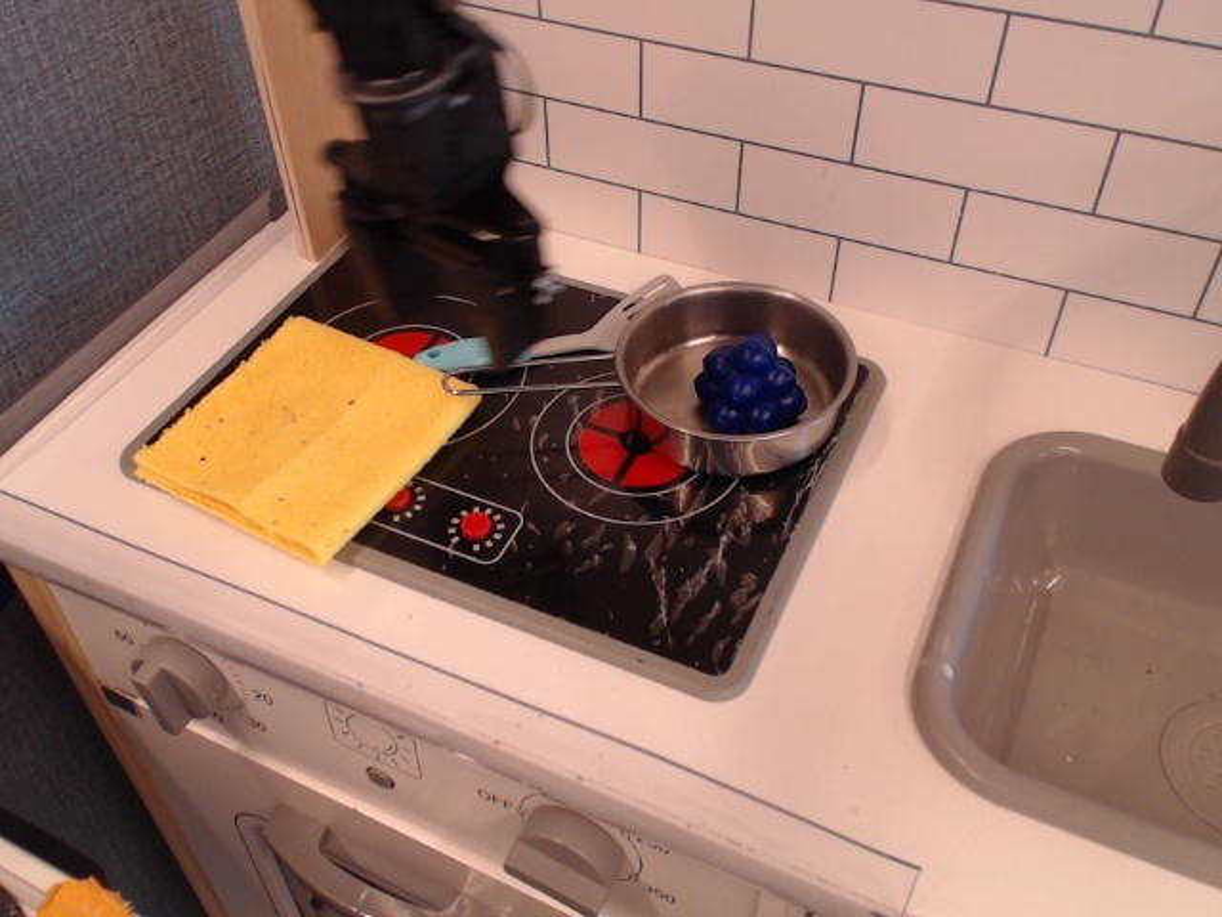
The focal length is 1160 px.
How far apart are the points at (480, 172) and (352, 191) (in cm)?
5.6
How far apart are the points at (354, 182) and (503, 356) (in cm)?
8.6
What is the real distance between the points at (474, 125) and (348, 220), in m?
0.07
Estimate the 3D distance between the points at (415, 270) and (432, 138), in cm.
9.0
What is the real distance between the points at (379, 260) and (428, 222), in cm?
3.5
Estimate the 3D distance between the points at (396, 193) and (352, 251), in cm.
4.8
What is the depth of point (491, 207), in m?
0.39
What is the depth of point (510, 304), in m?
0.41
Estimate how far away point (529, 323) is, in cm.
43.6
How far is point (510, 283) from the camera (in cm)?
40.1
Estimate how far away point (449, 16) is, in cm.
36.0
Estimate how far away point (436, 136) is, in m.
0.38
